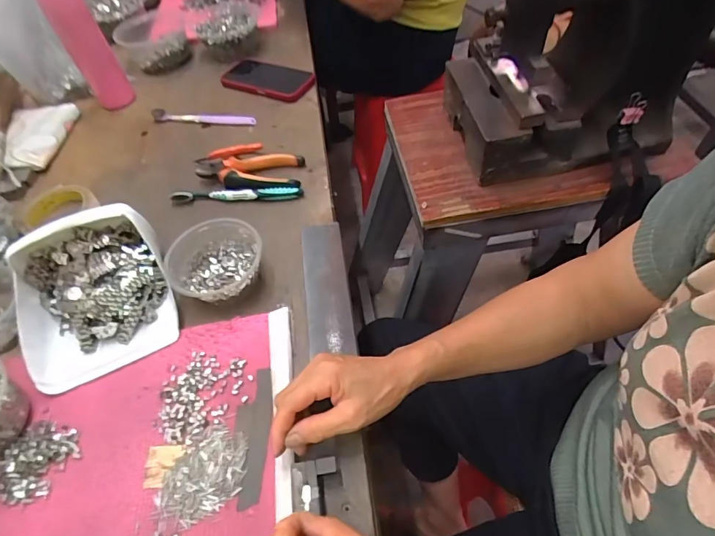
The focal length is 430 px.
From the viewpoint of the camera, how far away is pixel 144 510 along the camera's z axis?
0.36 m

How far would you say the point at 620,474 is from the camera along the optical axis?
1.088ft

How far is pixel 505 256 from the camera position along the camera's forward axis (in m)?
1.27

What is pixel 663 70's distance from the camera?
537mm

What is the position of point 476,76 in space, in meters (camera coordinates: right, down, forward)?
(0.176, -0.284, 0.633)

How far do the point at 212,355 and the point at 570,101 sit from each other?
56.5 cm

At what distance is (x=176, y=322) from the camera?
1.527 feet

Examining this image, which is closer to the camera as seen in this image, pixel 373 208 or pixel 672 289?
pixel 672 289

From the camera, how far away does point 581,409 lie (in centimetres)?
46.0

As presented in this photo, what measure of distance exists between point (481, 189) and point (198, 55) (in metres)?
0.64

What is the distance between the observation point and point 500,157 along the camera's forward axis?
0.57m

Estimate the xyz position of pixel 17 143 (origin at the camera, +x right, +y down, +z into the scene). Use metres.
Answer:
(-0.551, -0.202, 0.695)

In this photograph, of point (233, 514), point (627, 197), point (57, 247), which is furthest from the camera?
point (627, 197)

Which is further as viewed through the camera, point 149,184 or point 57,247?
point 149,184

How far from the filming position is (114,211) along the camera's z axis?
47.7 centimetres

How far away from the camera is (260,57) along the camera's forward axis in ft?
2.60

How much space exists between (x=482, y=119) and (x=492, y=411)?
388 mm

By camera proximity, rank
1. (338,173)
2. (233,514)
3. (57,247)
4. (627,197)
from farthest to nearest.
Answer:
(338,173) > (627,197) > (57,247) > (233,514)

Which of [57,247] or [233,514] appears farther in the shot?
[57,247]

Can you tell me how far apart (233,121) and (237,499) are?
55.9 cm

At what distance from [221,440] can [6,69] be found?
0.78 m

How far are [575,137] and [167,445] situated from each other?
60.6cm

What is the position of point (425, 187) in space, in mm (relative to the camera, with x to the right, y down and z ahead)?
(100, -119, 624)
